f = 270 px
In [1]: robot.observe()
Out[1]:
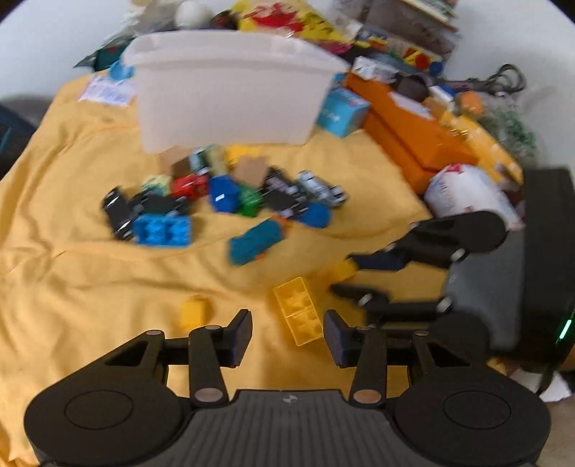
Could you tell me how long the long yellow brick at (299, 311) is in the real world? ~5.0 cm
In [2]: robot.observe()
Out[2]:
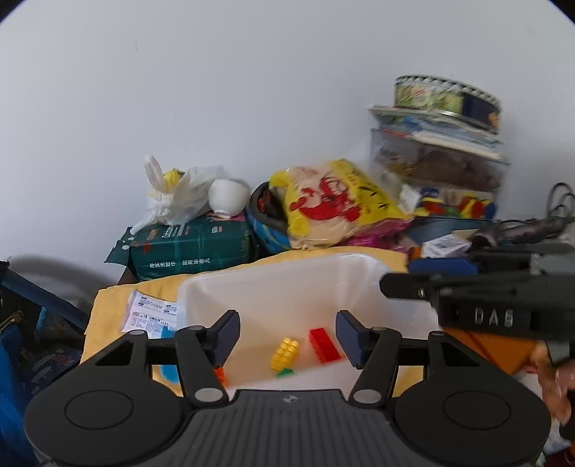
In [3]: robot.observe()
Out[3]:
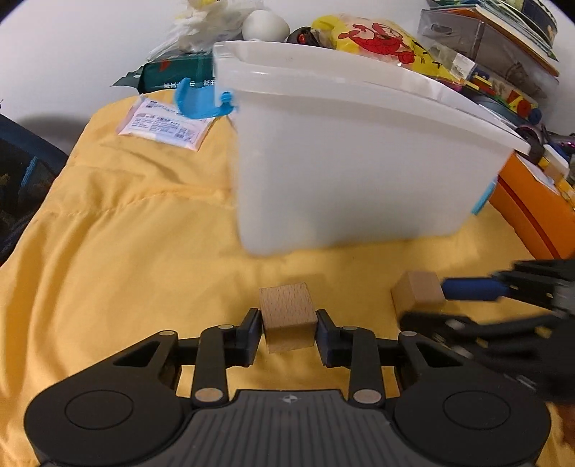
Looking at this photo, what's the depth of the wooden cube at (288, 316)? ~13.6 cm
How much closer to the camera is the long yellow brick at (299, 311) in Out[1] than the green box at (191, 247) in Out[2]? 32.5 cm
